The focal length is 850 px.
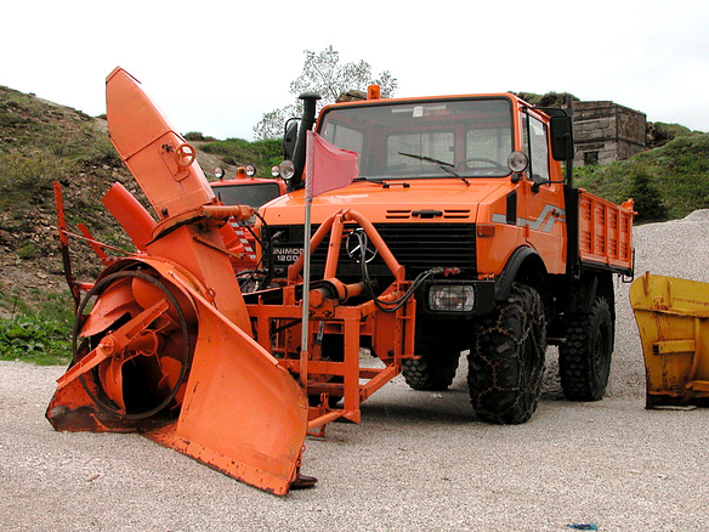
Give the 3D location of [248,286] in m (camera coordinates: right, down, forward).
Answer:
(-0.87, 0.16, 6.97)

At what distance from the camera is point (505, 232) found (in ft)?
21.6

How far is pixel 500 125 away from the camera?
737 cm

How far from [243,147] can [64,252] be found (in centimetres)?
3283

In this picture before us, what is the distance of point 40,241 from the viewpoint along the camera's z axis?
1762 centimetres

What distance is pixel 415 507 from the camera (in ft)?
13.7

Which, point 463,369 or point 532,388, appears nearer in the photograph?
point 532,388

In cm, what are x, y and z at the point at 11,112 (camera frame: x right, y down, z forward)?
(-983, -440, 2450)

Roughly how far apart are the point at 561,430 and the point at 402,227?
201 centimetres

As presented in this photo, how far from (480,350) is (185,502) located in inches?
121

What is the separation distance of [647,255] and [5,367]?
12.9 m

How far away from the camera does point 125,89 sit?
5661mm

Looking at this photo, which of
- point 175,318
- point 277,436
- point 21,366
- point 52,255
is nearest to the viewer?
point 277,436

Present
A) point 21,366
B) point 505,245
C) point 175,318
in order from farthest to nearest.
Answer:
point 21,366 → point 505,245 → point 175,318

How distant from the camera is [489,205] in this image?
636 centimetres

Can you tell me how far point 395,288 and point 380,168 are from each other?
1720mm

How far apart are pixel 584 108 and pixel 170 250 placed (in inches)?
1521

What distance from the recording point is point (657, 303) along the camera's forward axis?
26.2 ft

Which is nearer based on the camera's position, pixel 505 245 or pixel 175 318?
pixel 175 318

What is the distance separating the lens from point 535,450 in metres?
5.66

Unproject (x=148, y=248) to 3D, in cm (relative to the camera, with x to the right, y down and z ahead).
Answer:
(-134, -11, 556)

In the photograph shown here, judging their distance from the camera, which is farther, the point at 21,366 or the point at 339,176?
the point at 21,366

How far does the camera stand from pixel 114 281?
5.49m
